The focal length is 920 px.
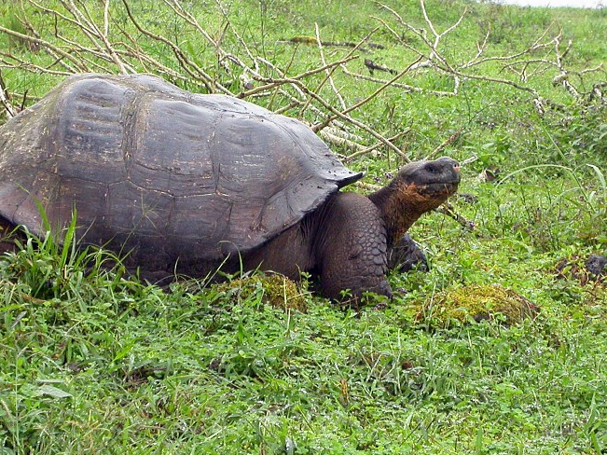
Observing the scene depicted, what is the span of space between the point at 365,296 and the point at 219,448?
204 cm

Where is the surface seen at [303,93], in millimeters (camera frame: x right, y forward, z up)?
(0, 8176, 1181)

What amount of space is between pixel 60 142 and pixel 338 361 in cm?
188

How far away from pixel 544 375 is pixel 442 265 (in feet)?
5.71

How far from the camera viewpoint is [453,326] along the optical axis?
178 inches

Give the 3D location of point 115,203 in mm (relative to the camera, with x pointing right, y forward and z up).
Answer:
(-945, 4639, 119)

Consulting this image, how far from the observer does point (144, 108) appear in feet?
16.2

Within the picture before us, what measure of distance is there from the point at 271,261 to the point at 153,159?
2.69 ft

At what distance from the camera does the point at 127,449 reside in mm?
2913

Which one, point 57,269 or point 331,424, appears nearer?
point 331,424

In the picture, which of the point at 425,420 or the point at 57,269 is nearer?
the point at 425,420

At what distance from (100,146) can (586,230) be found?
11.1 feet

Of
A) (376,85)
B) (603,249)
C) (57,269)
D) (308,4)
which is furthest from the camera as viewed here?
(308,4)

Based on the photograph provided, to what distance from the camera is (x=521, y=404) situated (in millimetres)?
3615

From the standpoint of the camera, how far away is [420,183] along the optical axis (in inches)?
208

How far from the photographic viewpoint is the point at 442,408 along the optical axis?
11.9ft

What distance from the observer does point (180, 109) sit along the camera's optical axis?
501cm

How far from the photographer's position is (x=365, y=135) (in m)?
8.38

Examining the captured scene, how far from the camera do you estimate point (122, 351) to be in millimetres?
3674

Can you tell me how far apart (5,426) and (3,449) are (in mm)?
181

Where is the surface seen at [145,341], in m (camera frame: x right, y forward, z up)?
(-0.68, 3.96, -0.49)

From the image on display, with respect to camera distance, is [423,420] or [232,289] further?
[232,289]

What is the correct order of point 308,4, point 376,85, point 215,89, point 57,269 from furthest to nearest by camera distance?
1. point 308,4
2. point 376,85
3. point 215,89
4. point 57,269
